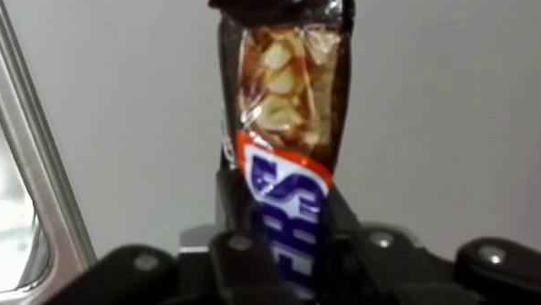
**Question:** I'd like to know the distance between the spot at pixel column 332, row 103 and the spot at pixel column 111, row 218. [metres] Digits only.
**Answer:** 0.406

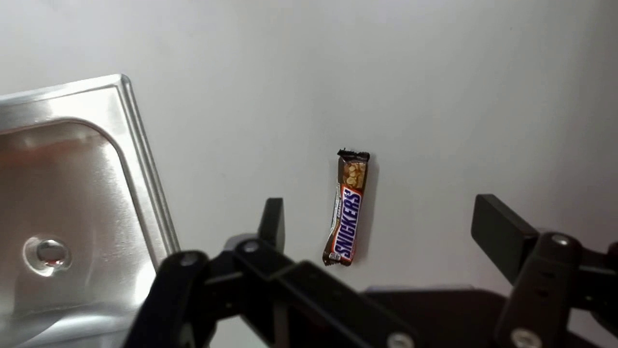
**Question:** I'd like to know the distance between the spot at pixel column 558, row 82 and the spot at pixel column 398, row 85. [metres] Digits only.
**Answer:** 0.167

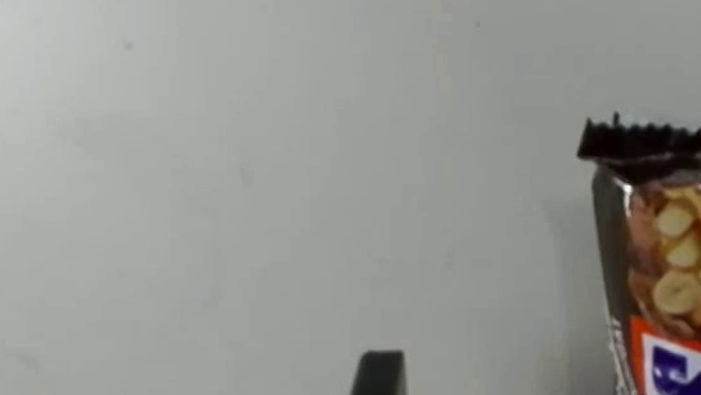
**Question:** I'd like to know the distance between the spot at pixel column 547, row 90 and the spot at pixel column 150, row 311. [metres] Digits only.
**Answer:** 0.094

